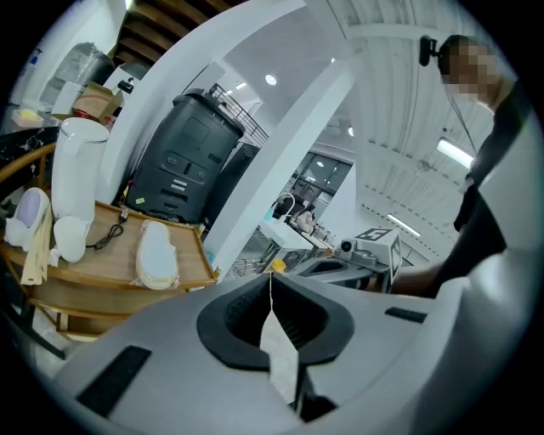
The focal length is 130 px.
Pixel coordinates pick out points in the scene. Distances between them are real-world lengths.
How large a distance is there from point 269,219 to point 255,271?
60.1cm

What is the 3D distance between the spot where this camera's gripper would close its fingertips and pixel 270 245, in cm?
156.9

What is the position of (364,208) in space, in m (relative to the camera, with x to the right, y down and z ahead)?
(3.738, -0.239, 4.498)

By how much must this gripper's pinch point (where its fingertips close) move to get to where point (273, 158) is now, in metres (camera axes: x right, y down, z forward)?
(0.005, -0.427, 0.701)

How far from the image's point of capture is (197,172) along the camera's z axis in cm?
81.3

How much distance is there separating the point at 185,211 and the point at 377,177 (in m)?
3.80

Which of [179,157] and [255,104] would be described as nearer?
[179,157]

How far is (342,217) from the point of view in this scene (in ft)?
15.88

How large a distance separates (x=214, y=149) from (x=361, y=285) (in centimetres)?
103.1

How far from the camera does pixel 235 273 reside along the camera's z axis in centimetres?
108.2

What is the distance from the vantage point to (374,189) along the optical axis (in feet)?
10.31

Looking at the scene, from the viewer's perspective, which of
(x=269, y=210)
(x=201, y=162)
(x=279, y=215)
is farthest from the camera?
(x=279, y=215)

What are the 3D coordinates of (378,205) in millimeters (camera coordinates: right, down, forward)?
(3724, -324, 3679)

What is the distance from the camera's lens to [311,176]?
6.44 metres

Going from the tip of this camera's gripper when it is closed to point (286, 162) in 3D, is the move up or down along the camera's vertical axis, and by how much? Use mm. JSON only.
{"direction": "up", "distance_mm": 410}

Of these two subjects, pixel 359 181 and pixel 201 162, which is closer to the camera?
pixel 201 162

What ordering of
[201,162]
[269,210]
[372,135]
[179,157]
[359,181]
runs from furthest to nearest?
[359,181] > [372,135] > [269,210] > [201,162] > [179,157]

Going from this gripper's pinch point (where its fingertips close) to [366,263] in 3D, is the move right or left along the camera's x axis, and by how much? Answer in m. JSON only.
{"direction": "right", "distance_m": 0.133}

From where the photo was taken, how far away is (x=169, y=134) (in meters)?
0.58

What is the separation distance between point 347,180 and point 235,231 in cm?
584.3

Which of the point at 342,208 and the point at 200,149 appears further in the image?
the point at 342,208

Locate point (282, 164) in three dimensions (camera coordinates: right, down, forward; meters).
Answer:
(0.076, -0.338, 0.825)

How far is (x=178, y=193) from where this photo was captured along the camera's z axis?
779 millimetres

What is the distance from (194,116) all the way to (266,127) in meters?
5.93

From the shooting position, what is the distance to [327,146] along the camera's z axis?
552.0 centimetres

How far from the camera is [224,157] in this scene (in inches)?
36.20

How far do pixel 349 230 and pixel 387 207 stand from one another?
1.63 m
